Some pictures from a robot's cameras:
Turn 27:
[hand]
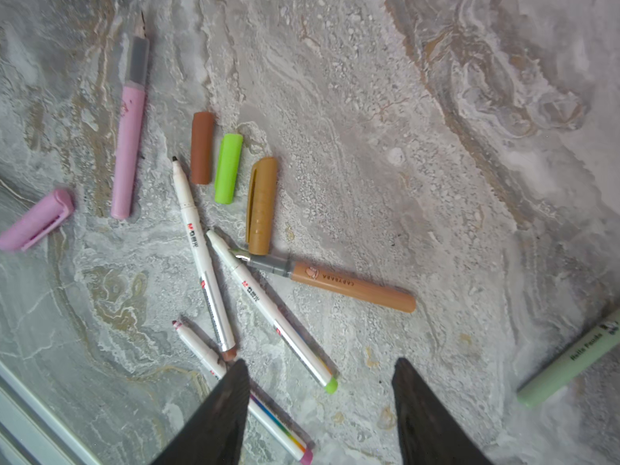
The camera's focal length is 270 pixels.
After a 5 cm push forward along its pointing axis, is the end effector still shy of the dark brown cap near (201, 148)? yes
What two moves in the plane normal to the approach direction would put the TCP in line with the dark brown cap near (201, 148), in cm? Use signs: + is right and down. (-7.5, -5.2)
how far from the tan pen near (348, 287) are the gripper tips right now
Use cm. 7.7
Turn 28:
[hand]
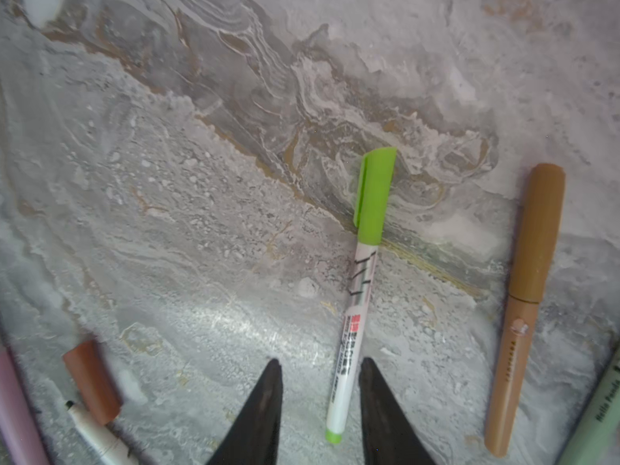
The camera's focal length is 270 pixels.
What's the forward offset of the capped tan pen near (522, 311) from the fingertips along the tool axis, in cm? 3.2
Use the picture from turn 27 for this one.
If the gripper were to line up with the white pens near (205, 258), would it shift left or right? left
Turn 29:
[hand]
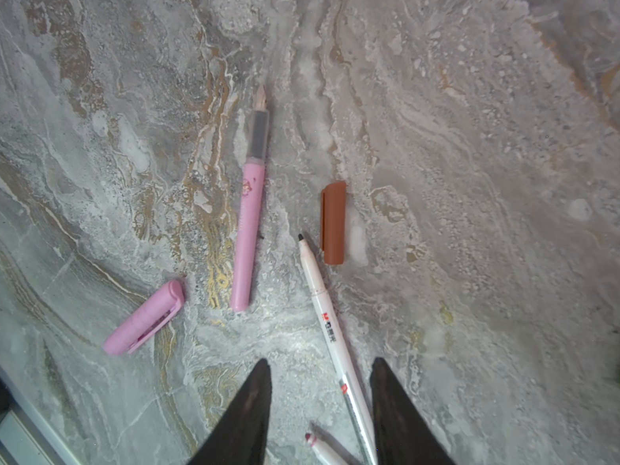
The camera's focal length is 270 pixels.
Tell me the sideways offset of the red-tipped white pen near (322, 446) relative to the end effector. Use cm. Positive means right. +0.2
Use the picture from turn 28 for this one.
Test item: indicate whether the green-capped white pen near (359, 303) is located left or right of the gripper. right
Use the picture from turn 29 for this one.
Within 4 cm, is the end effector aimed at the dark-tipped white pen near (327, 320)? yes
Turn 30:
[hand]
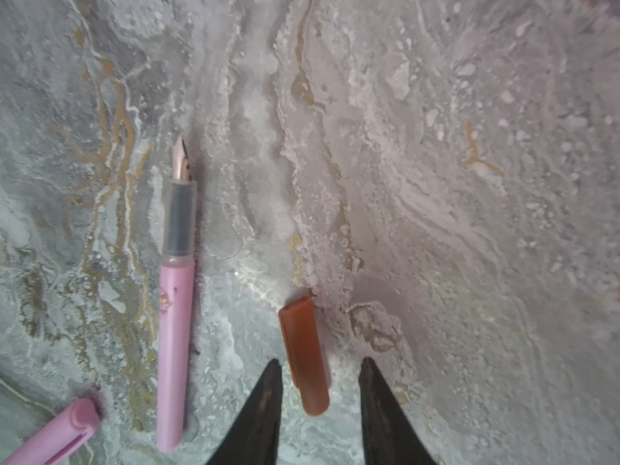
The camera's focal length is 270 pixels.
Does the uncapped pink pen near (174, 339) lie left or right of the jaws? left
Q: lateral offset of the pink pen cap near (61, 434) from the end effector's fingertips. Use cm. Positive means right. -11.4
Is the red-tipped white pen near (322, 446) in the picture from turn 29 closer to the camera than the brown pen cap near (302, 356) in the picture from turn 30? no
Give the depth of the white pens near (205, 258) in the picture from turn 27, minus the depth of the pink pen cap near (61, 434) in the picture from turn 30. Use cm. 5.8
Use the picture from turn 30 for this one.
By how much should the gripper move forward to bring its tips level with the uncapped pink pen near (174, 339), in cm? 1.3
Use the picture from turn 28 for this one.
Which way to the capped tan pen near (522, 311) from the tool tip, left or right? right
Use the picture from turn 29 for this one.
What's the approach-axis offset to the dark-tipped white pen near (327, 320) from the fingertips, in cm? 4.5
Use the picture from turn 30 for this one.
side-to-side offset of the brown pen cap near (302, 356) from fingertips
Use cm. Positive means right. -0.6
